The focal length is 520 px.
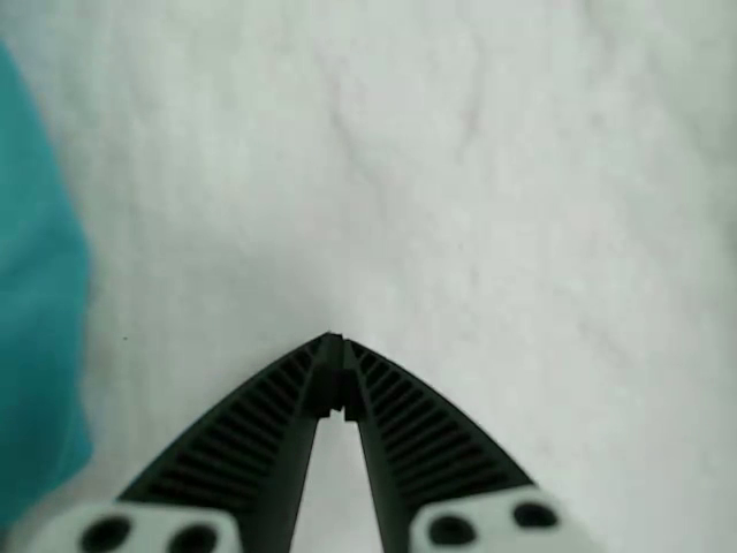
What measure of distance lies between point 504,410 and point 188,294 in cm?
8.6

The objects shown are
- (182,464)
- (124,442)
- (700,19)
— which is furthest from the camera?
(124,442)

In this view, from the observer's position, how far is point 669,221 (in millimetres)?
122

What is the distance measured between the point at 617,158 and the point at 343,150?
64mm

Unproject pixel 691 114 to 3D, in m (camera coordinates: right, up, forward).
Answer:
(0.073, 0.036, 0.118)

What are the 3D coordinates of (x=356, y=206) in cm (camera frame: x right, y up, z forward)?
(-0.3, 1.7, 12.7)

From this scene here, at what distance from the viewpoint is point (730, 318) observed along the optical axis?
0.124 meters

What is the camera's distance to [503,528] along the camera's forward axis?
72 millimetres

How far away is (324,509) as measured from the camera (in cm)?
13.9

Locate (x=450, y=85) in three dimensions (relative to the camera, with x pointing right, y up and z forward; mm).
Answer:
(19, 44, 121)

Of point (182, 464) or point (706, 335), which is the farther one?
point (706, 335)

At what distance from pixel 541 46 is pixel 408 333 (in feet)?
0.241

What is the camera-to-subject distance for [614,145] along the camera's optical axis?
120mm

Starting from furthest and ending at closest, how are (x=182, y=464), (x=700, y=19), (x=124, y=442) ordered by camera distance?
(x=124, y=442), (x=700, y=19), (x=182, y=464)

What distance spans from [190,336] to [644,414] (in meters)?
0.116

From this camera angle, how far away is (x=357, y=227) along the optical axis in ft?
0.419

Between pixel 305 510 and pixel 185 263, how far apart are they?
73mm

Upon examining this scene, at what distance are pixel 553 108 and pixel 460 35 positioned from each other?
0.027 m

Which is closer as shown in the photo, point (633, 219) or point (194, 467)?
point (194, 467)

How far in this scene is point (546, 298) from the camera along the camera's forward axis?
12.6 cm

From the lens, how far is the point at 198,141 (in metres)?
0.128

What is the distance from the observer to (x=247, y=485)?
0.275ft
